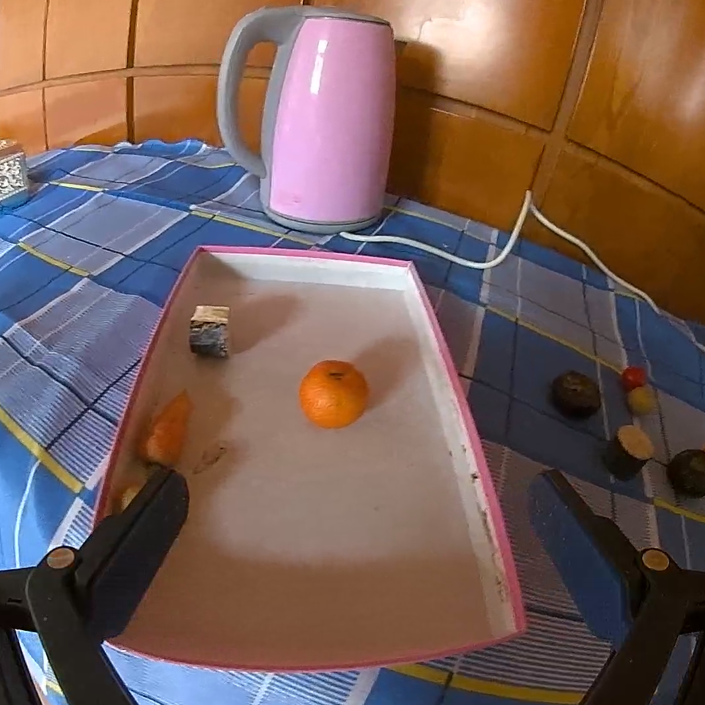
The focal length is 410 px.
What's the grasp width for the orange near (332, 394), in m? 0.039 meters
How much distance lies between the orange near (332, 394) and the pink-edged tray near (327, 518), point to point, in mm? 65 millimeters
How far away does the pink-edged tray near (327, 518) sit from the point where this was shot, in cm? 19.3 centimeters
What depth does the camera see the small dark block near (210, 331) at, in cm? 24.3 centimeters
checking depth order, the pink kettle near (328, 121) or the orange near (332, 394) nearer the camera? the orange
